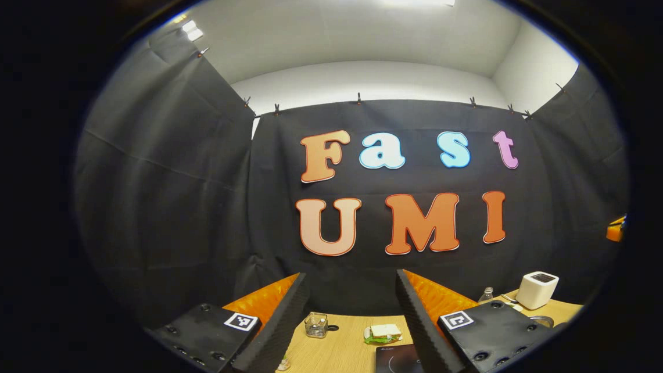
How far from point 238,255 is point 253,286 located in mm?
178

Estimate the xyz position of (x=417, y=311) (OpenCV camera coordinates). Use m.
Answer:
(0.047, 0.082, 0.075)

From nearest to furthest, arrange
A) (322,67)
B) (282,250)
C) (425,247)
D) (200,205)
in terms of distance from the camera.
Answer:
(200,205) < (425,247) < (282,250) < (322,67)

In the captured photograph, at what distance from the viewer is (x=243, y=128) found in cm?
89.9

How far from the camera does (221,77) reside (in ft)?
2.019

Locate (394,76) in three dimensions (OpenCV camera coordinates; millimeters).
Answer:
(637, -1338, 1564)

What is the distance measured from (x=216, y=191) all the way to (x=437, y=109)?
3.895 ft

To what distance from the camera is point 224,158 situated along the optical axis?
71.6 cm

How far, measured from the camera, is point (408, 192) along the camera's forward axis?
74.0 cm

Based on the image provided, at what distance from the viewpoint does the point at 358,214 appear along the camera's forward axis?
764mm

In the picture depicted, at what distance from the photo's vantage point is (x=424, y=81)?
1.490 metres

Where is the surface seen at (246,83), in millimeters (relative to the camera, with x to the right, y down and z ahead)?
(-1133, -1493, 1869)

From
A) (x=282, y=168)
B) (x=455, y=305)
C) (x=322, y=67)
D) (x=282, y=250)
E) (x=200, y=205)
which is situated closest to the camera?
(x=455, y=305)

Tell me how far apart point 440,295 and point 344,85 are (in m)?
1.959

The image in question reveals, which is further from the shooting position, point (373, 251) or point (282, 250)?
point (282, 250)

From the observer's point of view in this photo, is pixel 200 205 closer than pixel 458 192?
Yes

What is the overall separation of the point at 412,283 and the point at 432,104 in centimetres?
110.2

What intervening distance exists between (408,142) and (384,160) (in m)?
0.165

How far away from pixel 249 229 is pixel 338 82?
5.652ft

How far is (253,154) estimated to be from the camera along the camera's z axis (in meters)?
0.967

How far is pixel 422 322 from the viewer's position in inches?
2.46

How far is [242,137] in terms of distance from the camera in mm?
889

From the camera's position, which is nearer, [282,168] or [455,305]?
[455,305]
